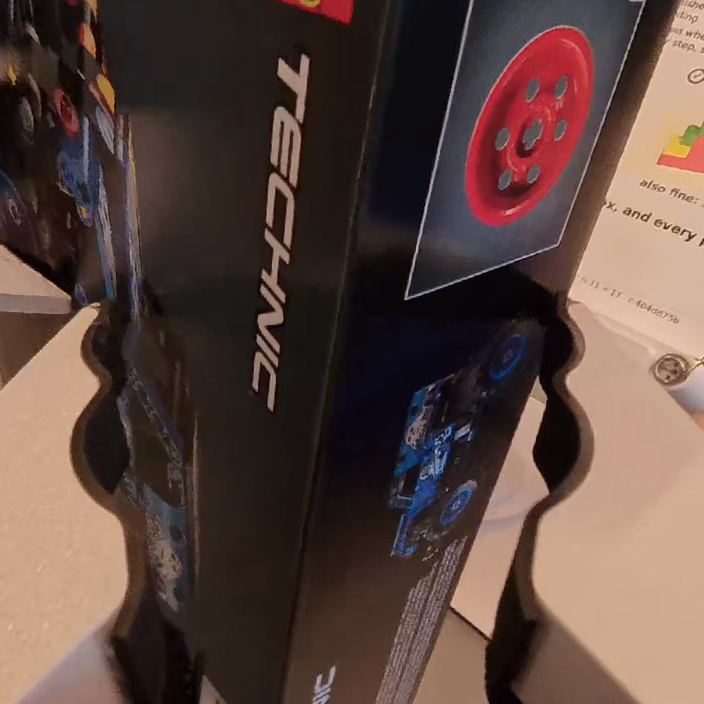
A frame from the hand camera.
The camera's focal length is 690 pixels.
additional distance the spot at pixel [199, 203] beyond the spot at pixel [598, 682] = 0.051 m
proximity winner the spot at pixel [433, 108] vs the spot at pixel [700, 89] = The spot at pixel [433, 108]
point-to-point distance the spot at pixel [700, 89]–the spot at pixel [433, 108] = 0.244 m
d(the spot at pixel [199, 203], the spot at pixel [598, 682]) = 0.090 m
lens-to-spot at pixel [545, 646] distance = 0.070 m
